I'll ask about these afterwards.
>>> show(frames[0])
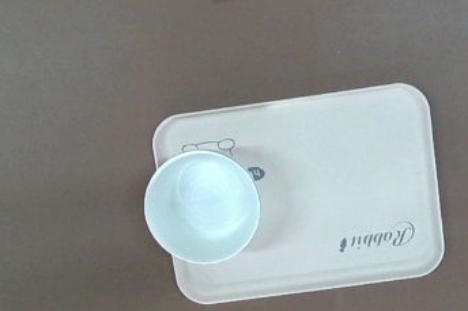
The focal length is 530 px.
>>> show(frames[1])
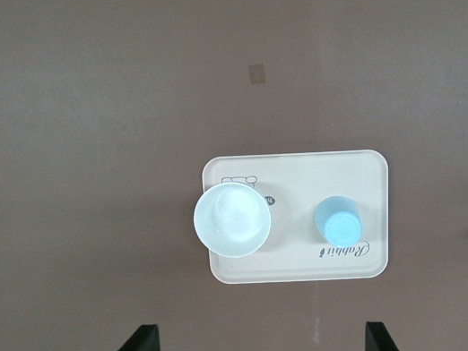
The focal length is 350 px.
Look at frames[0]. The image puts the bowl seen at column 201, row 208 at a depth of 58.2 cm.
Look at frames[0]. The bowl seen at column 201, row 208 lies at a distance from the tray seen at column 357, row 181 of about 17.4 cm.
